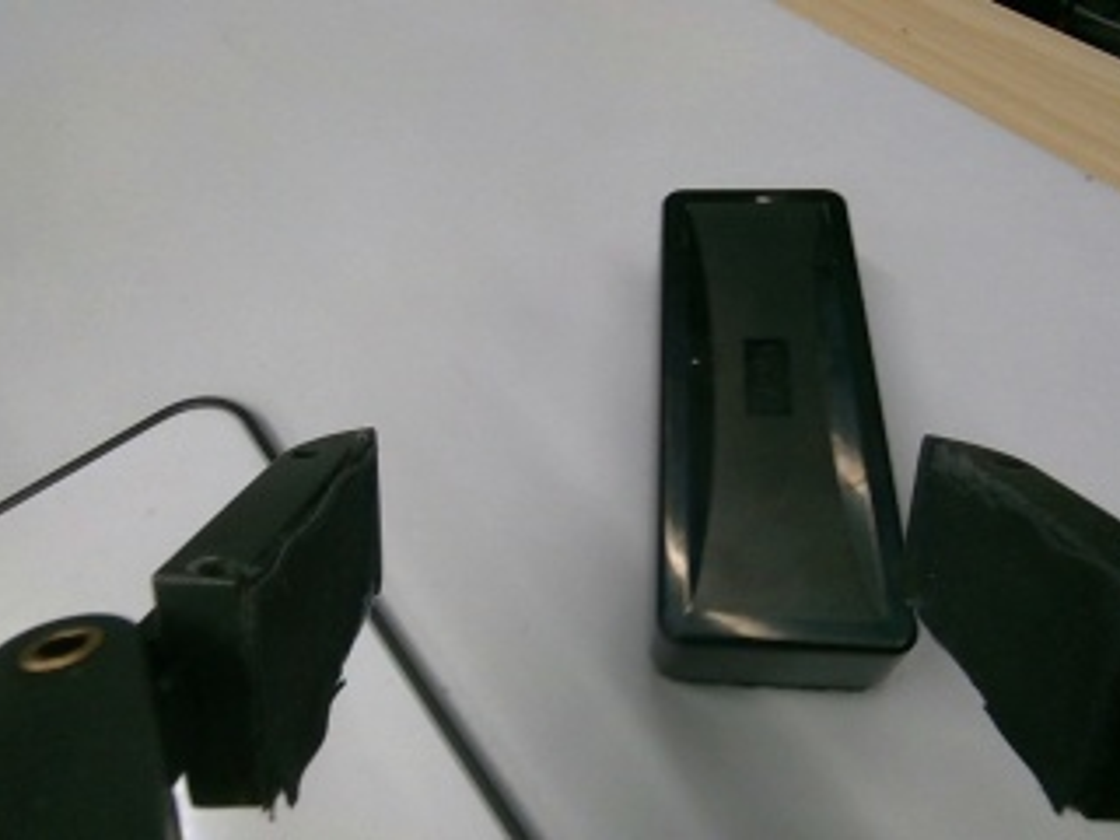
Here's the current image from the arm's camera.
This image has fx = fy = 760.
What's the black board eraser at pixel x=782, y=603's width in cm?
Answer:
4.8
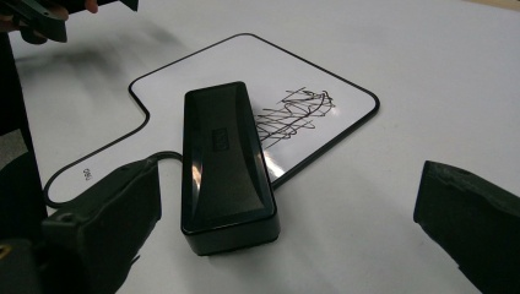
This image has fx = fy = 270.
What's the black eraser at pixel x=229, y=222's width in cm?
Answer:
4.8
